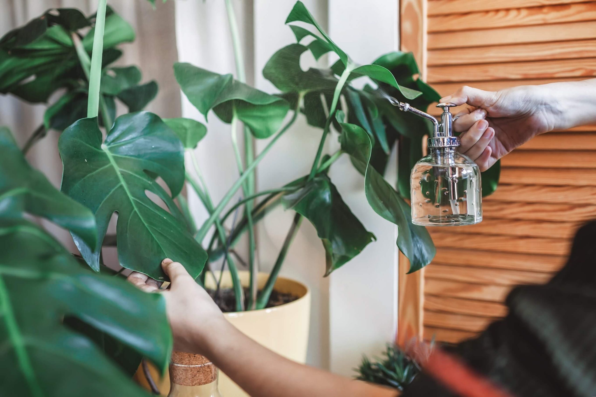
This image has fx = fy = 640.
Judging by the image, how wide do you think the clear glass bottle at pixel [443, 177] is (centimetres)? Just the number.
8.8
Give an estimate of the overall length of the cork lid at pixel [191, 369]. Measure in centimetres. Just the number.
5.6
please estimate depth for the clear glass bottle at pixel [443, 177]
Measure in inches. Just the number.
31.6
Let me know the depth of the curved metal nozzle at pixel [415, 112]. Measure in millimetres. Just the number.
794
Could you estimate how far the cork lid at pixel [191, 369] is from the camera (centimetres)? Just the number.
74.6
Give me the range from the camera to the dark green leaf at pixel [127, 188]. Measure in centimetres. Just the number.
76.2
